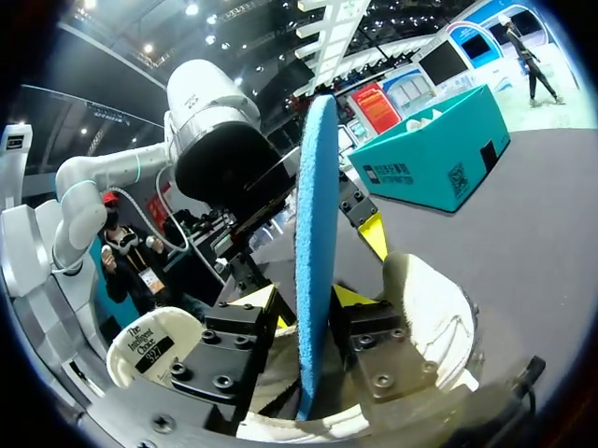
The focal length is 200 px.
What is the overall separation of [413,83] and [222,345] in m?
7.95

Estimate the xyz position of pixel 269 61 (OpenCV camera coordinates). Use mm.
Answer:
(-1045, -4767, 4713)

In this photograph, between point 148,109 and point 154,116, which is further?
point 154,116

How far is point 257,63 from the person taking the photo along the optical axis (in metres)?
4.62

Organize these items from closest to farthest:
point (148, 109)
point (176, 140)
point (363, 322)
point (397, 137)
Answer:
point (363, 322)
point (176, 140)
point (397, 137)
point (148, 109)

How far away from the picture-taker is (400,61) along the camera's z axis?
18.116ft

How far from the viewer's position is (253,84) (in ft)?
16.93

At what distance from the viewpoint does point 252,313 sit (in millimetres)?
80

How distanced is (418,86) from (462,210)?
7663 millimetres

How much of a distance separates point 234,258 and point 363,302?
11.6 cm

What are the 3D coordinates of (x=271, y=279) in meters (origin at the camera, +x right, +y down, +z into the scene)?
(-0.083, 0.168, 0.494)

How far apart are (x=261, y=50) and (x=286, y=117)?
259.2cm

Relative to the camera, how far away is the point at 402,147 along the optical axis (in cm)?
28.4

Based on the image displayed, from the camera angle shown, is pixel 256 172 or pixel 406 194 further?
pixel 406 194

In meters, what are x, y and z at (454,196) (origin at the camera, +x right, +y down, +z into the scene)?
(0.233, -0.029, 0.240)

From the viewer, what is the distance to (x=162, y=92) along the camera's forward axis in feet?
11.53

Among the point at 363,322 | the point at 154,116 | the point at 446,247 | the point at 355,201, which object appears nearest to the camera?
the point at 363,322

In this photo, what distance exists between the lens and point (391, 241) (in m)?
0.31

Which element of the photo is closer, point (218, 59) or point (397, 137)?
point (397, 137)

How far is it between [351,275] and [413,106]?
731.5cm

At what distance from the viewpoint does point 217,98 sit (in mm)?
158

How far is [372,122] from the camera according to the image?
228.01 inches

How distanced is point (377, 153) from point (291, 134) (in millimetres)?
6733
